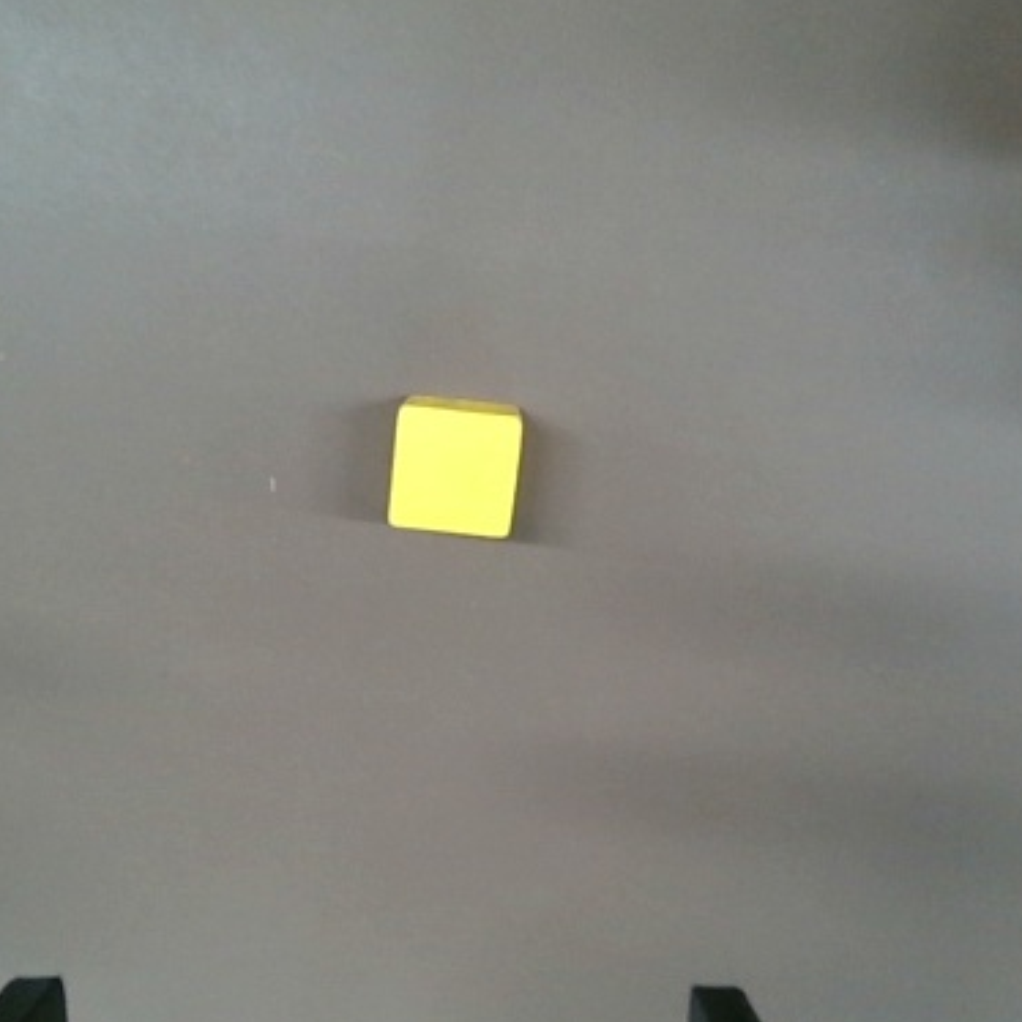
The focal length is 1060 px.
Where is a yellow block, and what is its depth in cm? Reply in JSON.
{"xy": [454, 474], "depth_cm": 42.6}
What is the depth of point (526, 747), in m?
0.512
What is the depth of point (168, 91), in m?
0.433
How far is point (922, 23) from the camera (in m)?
0.415
